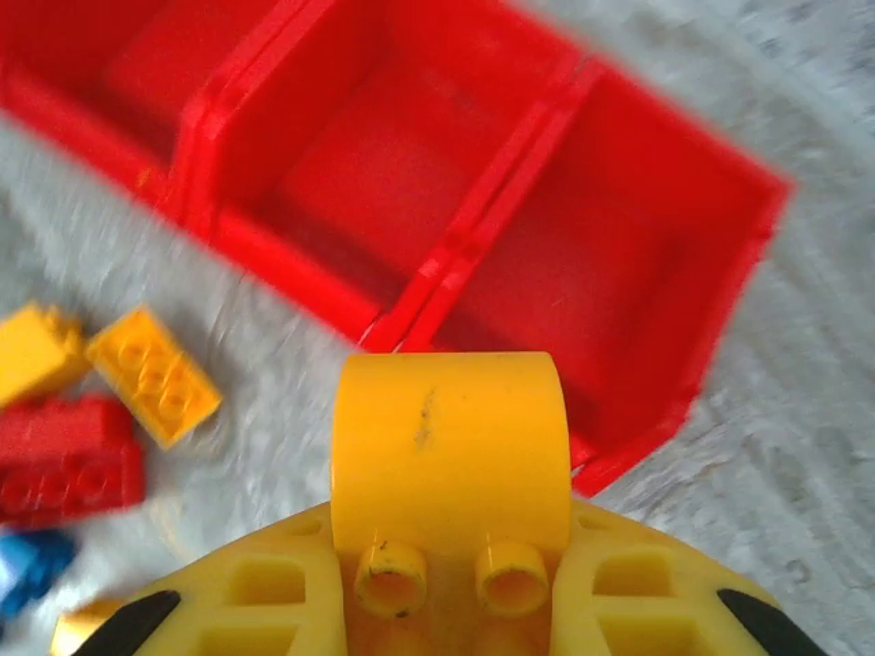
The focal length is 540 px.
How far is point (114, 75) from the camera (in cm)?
30.4
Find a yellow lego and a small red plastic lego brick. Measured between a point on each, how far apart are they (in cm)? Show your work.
Yellow lego: pixel (134, 354), depth: about 25.9 cm
Small red plastic lego brick: pixel (71, 454), depth: about 24.3 cm
Offset in the image plane: about 4.9 cm
Depth offset = 25.9 - 24.3 = 1.6 cm
Total distance = sqrt(offset in the image plane^2 + depth offset^2) = sqrt(4.9^2 + 1.6^2) = 5.2 cm
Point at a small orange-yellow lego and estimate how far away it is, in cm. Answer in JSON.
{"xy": [451, 545], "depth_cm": 7.0}
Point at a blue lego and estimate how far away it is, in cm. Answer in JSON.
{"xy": [34, 556], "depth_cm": 23.0}
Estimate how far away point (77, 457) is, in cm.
24.4
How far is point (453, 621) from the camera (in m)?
0.07
